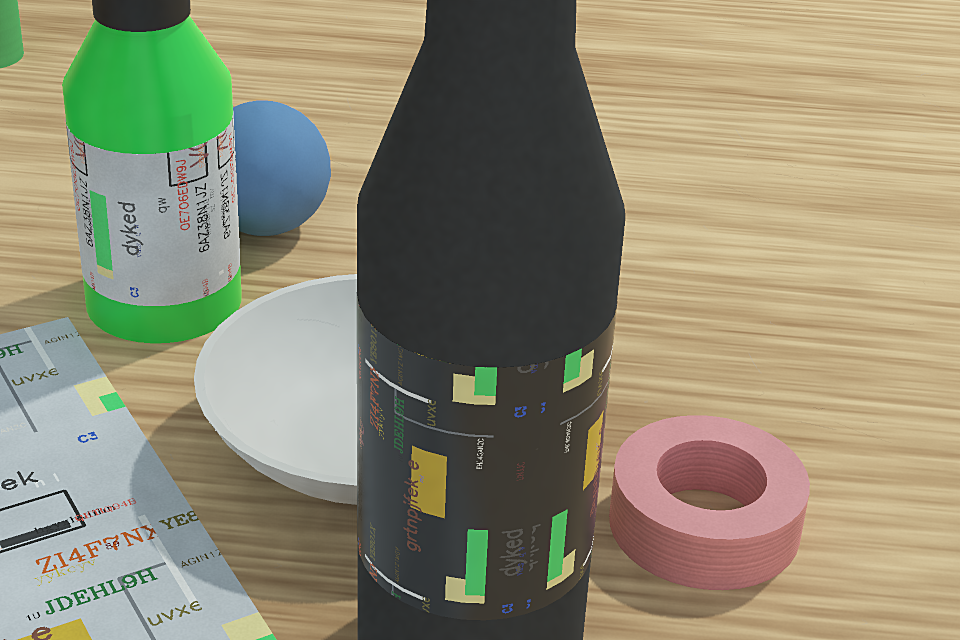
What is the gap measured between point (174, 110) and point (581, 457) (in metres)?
0.20

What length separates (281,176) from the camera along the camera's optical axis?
60.0 centimetres

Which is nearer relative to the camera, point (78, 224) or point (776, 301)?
point (78, 224)

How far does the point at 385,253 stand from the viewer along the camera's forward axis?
0.37 metres

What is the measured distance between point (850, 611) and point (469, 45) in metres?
0.22

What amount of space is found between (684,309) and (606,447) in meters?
0.09

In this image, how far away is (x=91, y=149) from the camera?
0.54 metres

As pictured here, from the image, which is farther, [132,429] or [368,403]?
[132,429]

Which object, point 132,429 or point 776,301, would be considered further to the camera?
point 776,301

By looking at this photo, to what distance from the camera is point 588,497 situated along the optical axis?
411 mm

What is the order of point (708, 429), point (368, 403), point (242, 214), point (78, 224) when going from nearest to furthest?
point (368, 403) < point (708, 429) < point (78, 224) < point (242, 214)

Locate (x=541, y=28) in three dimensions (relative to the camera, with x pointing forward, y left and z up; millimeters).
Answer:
(343, -12, 59)

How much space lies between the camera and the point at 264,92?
0.73m

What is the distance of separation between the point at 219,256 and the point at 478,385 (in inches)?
8.45

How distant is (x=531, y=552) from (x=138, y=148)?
20.4 centimetres

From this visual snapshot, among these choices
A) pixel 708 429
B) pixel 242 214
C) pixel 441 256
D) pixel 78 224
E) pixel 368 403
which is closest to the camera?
pixel 441 256

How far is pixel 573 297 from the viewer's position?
0.37m

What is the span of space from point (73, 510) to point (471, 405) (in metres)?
0.17

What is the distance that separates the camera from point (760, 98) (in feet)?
2.43

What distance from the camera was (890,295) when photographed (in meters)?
0.61

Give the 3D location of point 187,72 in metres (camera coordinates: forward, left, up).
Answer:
(0.529, 0.091, 0.077)

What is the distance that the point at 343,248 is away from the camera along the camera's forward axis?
62.6 centimetres

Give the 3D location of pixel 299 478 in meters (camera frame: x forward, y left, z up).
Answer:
(0.474, 0.050, -0.044)
